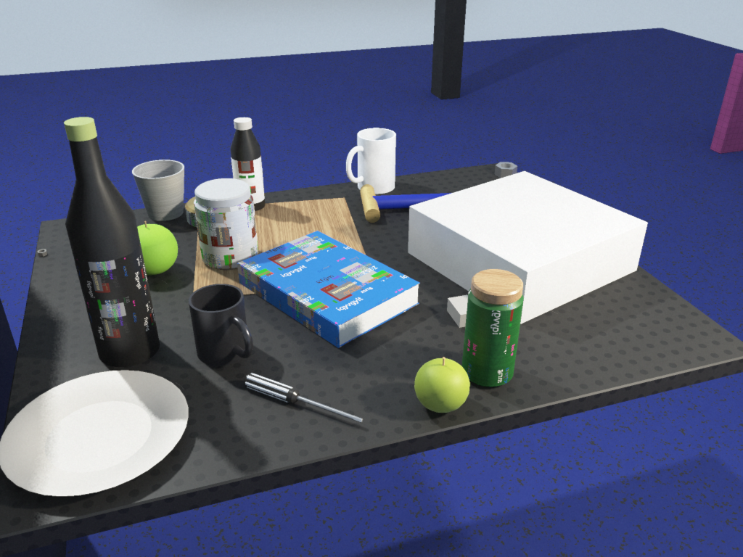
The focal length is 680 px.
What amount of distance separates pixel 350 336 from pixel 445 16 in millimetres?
3610

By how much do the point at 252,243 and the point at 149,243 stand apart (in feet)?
0.496

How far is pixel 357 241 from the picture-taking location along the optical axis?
1.138m

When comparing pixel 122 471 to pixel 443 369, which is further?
pixel 443 369

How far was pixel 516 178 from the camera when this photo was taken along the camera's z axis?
116.2 centimetres

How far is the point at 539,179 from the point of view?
1.157 meters

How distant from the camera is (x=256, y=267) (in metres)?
0.992

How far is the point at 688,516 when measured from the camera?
1529 millimetres

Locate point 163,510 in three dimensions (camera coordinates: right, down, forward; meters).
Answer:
(-0.207, 0.232, 0.681)

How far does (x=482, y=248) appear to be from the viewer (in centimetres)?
94.9

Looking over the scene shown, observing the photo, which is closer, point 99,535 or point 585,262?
point 585,262

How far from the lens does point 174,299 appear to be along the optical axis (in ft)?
3.229

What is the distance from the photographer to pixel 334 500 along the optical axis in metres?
1.564

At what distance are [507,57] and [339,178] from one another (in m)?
2.736

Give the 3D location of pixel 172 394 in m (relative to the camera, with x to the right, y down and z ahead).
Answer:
(-0.229, 0.133, 0.784)

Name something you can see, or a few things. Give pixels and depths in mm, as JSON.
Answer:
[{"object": "cup", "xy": [161, 190], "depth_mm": 1169}, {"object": "bottle", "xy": [108, 257], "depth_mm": 773}]

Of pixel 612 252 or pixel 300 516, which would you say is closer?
pixel 612 252

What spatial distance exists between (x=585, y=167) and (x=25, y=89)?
3.610 meters
